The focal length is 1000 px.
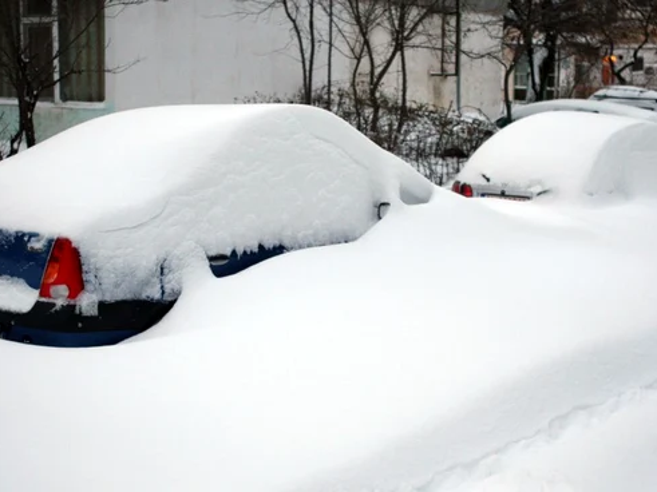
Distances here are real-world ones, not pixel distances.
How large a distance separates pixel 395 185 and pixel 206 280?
5.37ft

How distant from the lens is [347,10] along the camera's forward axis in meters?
17.2

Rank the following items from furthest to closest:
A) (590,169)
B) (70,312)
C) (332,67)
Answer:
(332,67)
(590,169)
(70,312)

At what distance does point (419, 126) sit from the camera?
13751 mm

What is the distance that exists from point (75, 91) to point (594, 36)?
11475mm

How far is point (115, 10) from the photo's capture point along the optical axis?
52.6 feet

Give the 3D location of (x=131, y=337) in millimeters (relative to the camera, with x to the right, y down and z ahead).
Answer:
(-974, 454, 4999)

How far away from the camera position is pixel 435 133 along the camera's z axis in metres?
13.4

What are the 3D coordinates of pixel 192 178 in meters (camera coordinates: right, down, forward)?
(-0.70, -0.35, 5.19)

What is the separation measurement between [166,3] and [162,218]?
1228cm

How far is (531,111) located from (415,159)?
14.5ft

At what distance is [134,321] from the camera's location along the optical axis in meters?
4.99

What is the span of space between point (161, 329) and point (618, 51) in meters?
41.6

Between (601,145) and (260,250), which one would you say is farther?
(601,145)

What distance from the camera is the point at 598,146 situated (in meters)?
8.30

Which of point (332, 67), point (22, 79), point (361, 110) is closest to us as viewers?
point (22, 79)

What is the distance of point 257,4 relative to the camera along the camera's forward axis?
17.7 metres

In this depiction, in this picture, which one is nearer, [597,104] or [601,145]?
[601,145]

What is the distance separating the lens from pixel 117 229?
4.85m

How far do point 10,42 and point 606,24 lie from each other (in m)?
13.4

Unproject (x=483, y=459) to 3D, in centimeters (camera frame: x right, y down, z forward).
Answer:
(66, 91, 426)

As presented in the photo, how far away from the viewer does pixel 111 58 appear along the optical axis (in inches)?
630

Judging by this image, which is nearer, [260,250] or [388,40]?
[260,250]
